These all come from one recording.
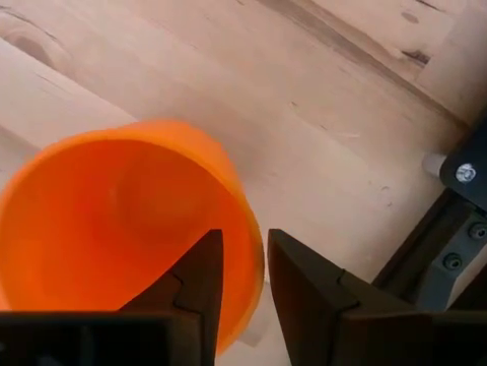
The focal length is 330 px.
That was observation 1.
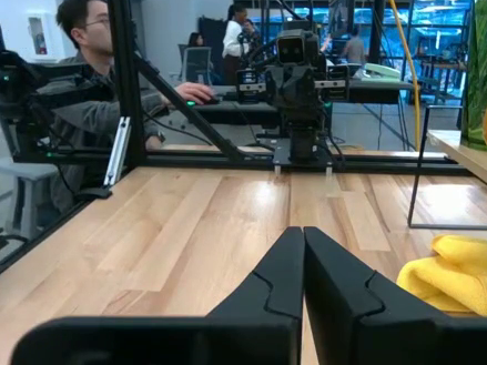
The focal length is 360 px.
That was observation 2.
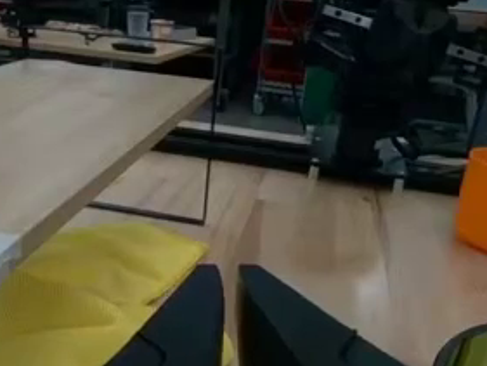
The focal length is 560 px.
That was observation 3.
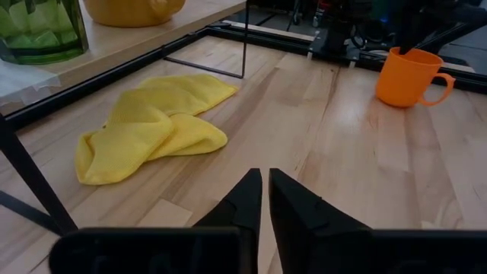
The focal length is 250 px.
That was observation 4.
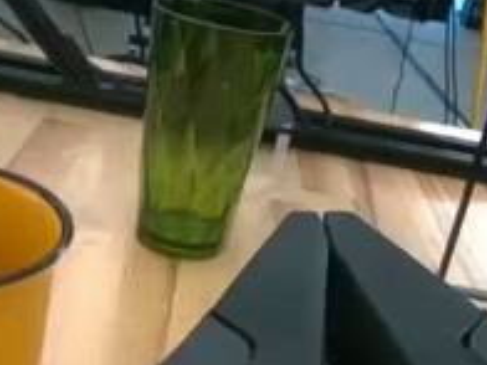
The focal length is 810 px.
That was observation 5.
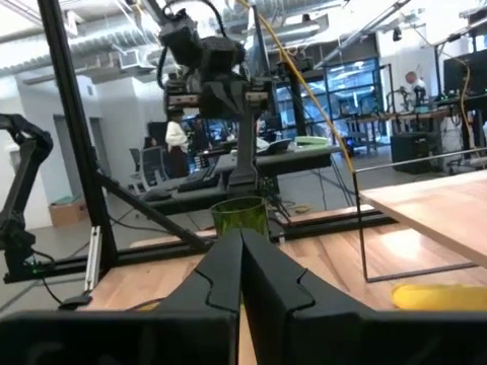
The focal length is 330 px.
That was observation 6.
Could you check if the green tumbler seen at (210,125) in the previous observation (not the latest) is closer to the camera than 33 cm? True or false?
false

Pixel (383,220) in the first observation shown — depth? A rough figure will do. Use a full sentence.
Looking through the camera, pixel (383,220) in the first observation shown is about 20 cm away.

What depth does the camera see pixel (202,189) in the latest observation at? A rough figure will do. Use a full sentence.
Pixel (202,189) in the latest observation has a depth from the camera of 126 cm.

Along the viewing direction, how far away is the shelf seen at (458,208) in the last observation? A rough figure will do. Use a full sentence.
The distance from the camera to the shelf seen at (458,208) in the last observation is 37 cm.

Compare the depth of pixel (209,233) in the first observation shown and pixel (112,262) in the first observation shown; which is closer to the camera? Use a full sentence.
Comparing how far pixel (209,233) in the first observation shown and pixel (112,262) in the first observation shown are from the camera, the nearer is pixel (209,233) in the first observation shown.

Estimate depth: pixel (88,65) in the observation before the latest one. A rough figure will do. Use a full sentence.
The distance between the lens and pixel (88,65) in the observation before the latest one is 75 cm.

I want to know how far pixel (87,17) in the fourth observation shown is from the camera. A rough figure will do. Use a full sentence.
The depth of pixel (87,17) in the fourth observation shown is 29 cm.

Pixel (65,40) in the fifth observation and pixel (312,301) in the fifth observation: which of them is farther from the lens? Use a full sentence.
Of pixel (65,40) in the fifth observation and pixel (312,301) in the fifth observation, the one with the larger depth is pixel (65,40) in the fifth observation.

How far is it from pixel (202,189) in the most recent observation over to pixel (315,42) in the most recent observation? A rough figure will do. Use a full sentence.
Measured point to point, pixel (202,189) in the most recent observation and pixel (315,42) in the most recent observation are 478 cm apart.

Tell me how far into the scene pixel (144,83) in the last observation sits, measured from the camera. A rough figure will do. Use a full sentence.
Relative to the camera, pixel (144,83) in the last observation sits at a depth of 530 cm.

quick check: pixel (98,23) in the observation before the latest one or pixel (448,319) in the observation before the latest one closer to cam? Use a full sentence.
Pixel (98,23) in the observation before the latest one and pixel (448,319) in the observation before the latest one differ in depth, and the closer of them is pixel (448,319) in the observation before the latest one.

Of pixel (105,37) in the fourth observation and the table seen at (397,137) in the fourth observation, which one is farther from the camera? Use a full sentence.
Of the table seen at (397,137) in the fourth observation and pixel (105,37) in the fourth observation, the one farther from the camera is the table seen at (397,137) in the fourth observation.

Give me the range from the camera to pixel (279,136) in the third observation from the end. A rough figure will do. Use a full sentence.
Pixel (279,136) in the third observation from the end is at a depth of 38 cm.

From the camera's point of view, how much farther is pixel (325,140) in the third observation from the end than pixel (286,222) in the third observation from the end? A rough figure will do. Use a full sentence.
The depth offset of pixel (325,140) in the third observation from the end relative to pixel (286,222) in the third observation from the end is 31 cm.

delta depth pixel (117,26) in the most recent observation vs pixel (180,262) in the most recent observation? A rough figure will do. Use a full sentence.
From the camera, pixel (117,26) in the most recent observation is more distant than pixel (180,262) in the most recent observation by 365 cm.

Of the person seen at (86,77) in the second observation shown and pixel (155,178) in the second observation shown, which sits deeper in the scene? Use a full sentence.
Of the person seen at (86,77) in the second observation shown and pixel (155,178) in the second observation shown, the more distant from the viewpoint is the person seen at (86,77) in the second observation shown.

